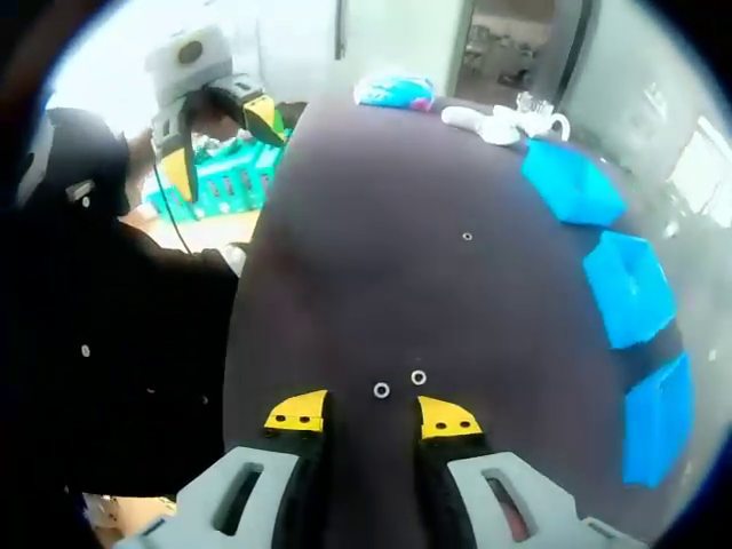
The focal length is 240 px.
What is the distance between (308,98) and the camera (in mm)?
1261

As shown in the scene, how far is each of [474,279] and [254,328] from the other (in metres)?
0.172

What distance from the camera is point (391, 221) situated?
210mm

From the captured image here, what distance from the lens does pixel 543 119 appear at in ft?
1.084

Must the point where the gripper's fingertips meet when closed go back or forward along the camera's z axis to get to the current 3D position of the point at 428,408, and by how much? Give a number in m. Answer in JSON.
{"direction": "back", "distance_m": 0.034}

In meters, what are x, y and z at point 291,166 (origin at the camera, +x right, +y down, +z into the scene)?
(-0.104, -0.138, 0.251)

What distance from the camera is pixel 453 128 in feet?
1.083

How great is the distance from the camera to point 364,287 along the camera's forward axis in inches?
6.96

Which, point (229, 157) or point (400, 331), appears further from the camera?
point (229, 157)

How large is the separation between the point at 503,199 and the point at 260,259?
0.858ft

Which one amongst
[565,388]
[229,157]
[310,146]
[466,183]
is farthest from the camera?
[229,157]

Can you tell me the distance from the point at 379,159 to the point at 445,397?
0.255m

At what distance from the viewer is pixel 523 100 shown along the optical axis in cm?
37.0

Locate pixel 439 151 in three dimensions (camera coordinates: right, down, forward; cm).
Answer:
(8.1, -17.5, 28.2)

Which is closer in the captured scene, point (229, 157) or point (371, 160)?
point (371, 160)

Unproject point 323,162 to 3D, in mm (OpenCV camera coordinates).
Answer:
(-65, -140, 254)

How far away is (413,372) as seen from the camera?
14.8 cm

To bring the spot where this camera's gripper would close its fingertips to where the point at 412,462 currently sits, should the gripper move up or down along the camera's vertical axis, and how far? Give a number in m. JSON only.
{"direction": "down", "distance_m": 0.054}

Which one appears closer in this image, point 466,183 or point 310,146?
point 466,183

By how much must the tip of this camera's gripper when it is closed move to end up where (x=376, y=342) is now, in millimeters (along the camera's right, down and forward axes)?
(-13, -16, 30)

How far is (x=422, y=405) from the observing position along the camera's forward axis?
98 millimetres

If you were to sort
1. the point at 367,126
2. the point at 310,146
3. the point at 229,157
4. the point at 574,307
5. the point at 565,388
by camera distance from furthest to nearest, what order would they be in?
the point at 229,157 → the point at 367,126 → the point at 310,146 → the point at 574,307 → the point at 565,388

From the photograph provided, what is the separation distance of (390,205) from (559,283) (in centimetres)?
18.4

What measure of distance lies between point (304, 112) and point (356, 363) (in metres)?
0.423

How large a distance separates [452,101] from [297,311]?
0.551 meters

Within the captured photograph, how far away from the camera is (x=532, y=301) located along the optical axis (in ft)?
0.586

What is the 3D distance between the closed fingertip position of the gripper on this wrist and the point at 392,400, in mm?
21
